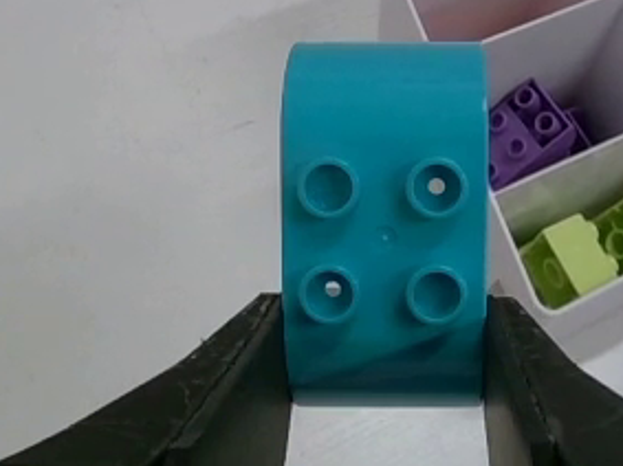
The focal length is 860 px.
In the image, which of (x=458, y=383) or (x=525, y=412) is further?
(x=458, y=383)

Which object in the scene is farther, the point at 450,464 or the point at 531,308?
the point at 450,464

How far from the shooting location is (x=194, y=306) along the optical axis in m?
0.397

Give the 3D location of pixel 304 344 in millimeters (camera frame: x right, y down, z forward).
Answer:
(-1, 17, 137)

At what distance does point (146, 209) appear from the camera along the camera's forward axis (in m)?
0.417

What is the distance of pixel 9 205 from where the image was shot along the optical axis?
41.8 cm

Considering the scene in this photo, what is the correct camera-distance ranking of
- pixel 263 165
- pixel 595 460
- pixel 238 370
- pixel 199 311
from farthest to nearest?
pixel 263 165, pixel 199 311, pixel 238 370, pixel 595 460

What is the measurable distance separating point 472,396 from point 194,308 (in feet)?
0.888

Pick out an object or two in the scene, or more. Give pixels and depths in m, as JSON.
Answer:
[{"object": "cyan brick", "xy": [384, 220], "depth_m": 0.132}]

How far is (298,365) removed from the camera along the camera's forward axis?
0.453 ft

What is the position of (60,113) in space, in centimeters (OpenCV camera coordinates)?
(-12.2, -5.9, 43.8)

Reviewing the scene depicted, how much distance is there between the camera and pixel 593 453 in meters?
0.077

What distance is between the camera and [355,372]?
13.8cm

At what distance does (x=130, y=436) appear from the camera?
89 millimetres

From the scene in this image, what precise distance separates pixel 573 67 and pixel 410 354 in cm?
27.2

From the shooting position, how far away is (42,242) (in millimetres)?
410

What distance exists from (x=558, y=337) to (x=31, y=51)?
297mm

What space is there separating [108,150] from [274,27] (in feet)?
0.355
